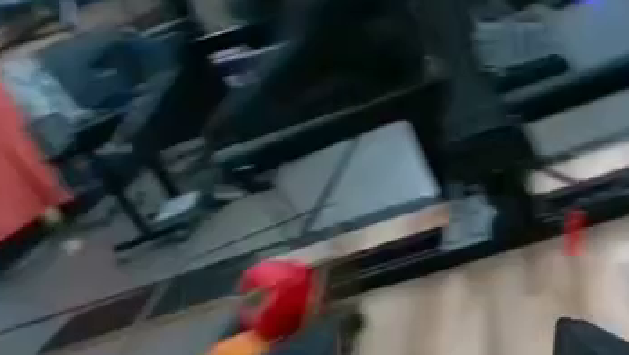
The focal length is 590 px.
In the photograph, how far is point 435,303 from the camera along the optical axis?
1.982ft

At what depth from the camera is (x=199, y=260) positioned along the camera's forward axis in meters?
3.800

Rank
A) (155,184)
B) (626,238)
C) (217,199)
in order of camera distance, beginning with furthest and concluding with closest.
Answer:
1. (155,184)
2. (217,199)
3. (626,238)

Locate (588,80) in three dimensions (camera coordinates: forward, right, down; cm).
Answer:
(87.3, 42.4, -15.2)

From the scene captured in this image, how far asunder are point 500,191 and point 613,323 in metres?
0.206

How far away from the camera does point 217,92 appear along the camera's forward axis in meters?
0.355

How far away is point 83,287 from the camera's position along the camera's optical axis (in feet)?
14.228

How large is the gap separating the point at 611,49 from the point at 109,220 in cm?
519.7

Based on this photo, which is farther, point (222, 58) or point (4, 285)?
point (4, 285)

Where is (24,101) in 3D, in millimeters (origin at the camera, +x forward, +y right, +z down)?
(5522, -2479, -633)

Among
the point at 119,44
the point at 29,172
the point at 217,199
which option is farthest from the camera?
the point at 29,172

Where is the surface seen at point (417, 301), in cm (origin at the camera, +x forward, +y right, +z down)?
(62.4, 11.3, 13.6)

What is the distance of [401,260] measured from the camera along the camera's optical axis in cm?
69.3

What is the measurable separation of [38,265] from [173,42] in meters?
5.688

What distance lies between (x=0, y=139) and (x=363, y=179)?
3.609m

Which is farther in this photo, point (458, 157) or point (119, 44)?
point (119, 44)

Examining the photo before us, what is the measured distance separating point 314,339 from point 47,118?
592.9 centimetres

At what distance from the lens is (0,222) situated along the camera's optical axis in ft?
18.031

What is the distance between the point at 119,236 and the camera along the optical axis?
4.986 m

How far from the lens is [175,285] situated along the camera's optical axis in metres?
3.616

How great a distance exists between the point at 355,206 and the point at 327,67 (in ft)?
9.492

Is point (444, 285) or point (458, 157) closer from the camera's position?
point (458, 157)

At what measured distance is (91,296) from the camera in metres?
4.063
